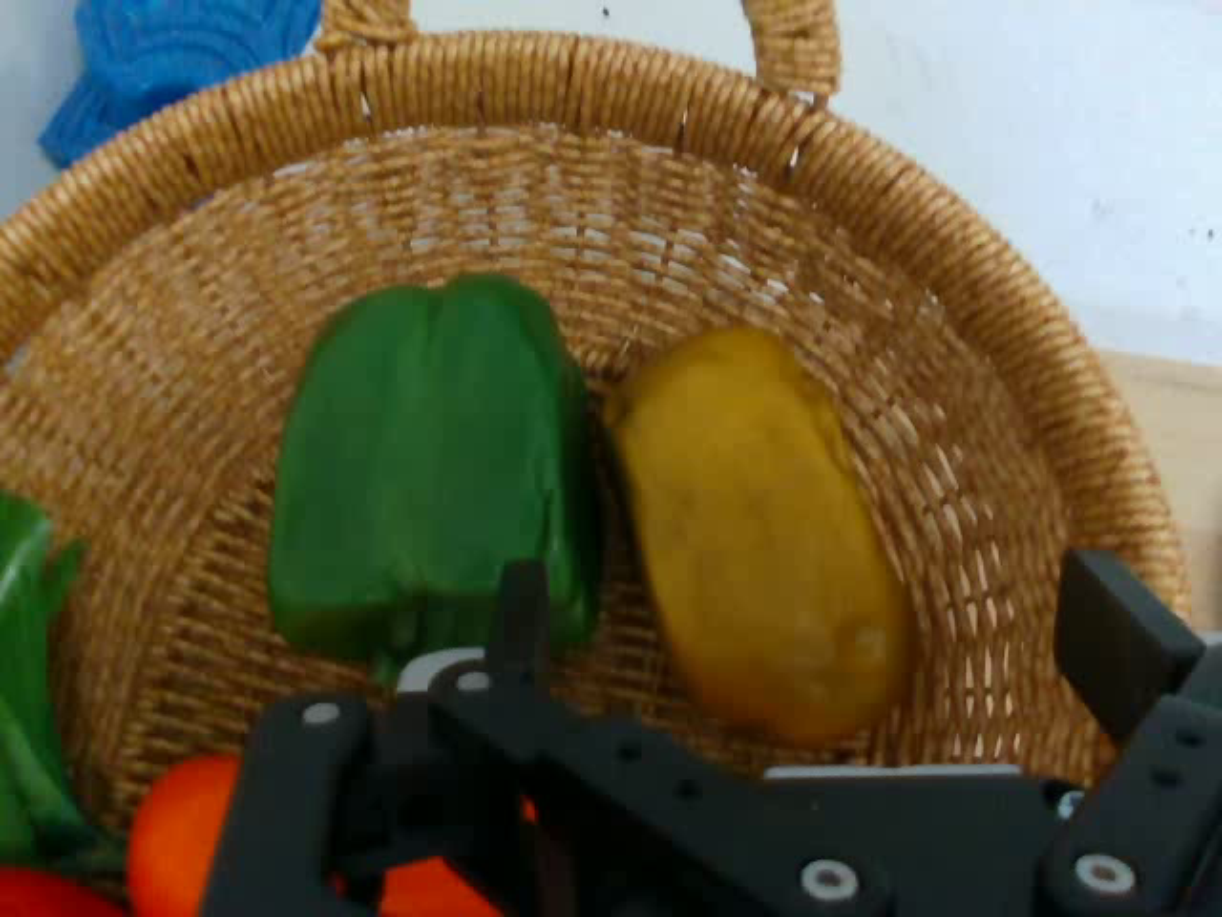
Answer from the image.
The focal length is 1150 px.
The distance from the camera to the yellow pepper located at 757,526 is 23 cm.
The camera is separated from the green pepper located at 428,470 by 22 cm.
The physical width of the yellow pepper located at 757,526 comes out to 5 cm.
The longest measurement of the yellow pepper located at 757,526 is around 9 cm.
